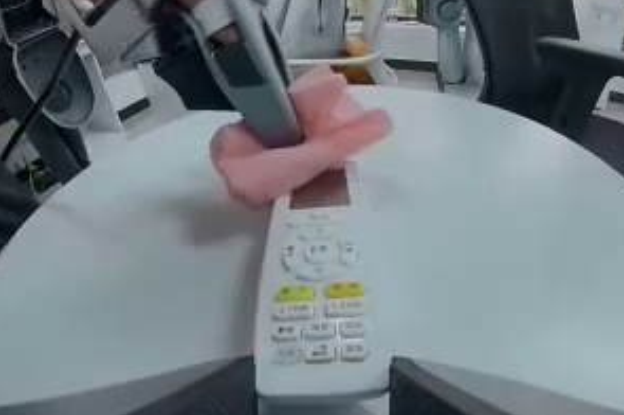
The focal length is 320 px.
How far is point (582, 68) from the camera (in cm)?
37.6
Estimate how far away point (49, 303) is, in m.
0.152
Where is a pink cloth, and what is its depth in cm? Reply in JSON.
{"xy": [337, 128], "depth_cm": 19.1}
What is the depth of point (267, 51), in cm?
16.4
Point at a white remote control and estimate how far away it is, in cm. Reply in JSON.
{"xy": [322, 348], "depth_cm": 11.4}
